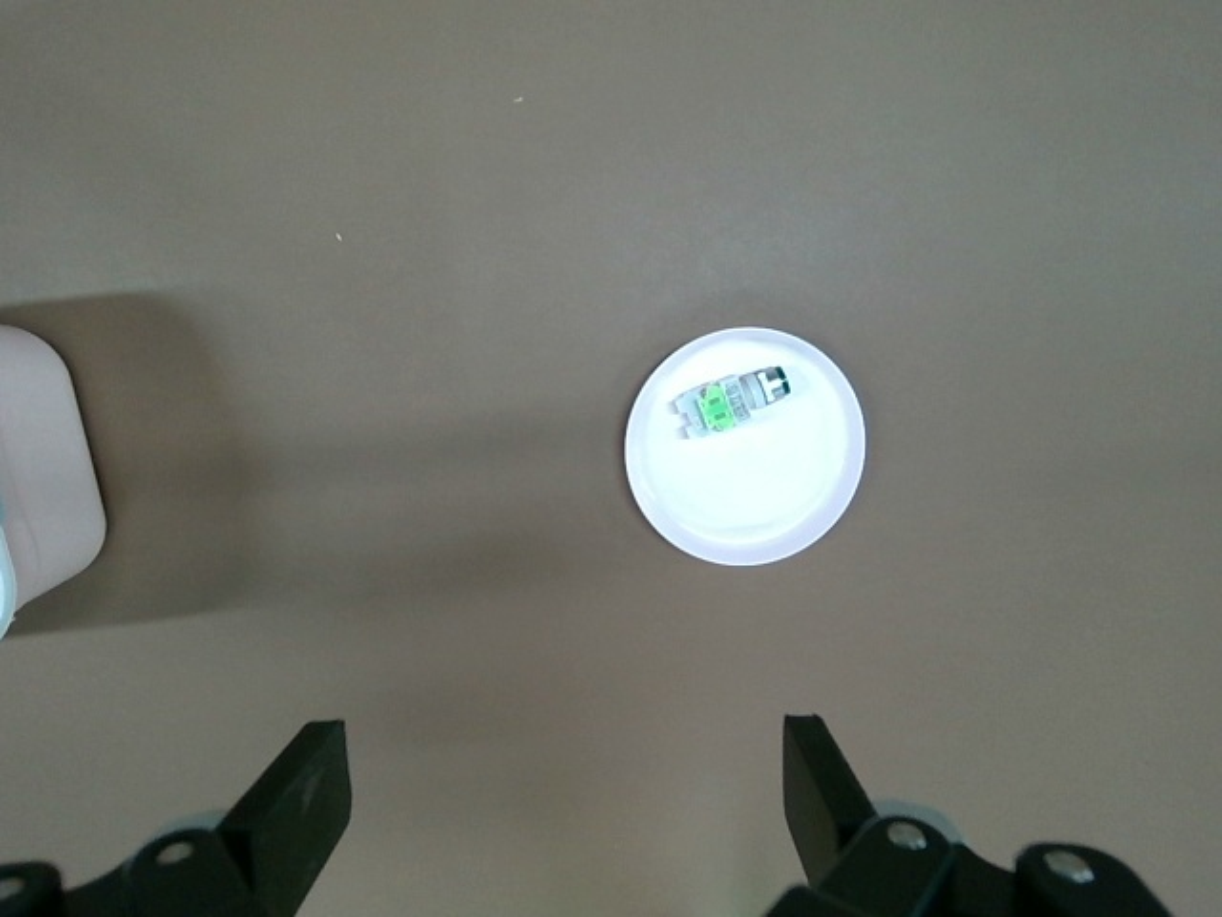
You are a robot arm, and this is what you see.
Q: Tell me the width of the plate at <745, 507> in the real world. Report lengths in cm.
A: 18.7 cm.
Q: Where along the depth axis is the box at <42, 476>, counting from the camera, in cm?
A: 50.3 cm.
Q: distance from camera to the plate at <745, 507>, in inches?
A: 23.2 in.
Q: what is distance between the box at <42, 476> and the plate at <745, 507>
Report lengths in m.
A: 0.506 m.
